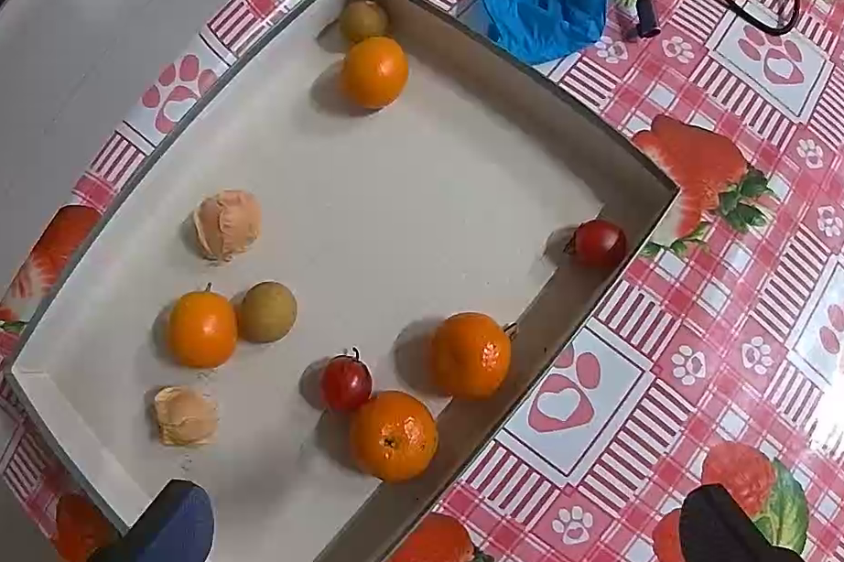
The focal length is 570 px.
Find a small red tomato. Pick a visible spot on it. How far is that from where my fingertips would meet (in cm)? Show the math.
Where the fingertips would meet: at (447, 478), depth ≈ 12.9 cm
Small red tomato: at (343, 382), depth ≈ 23.8 cm
Ahead = object depth - fingertip depth = 23.8 - 12.9 = 10.9 cm
Right of the fingertips ≈ -4.4 cm
Down from the fingertips ≈ -1.1 cm
Total distance = √(ahead² + right² + down²) = √(10.9² + (-4.4)² + (-1.1)²) = 11.8 cm
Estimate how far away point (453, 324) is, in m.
0.232
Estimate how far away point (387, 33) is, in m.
0.278
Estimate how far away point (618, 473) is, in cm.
24.8
